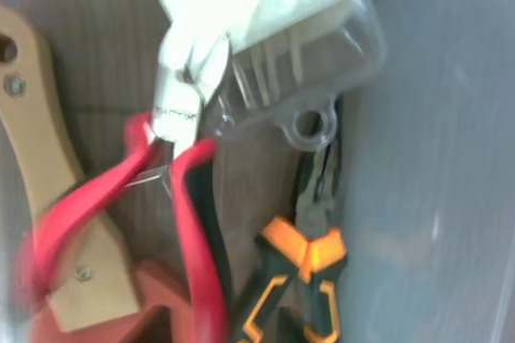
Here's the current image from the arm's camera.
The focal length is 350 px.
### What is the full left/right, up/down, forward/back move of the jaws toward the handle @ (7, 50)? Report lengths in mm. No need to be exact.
Left: 84 mm / up: 65 mm / forward: 76 mm

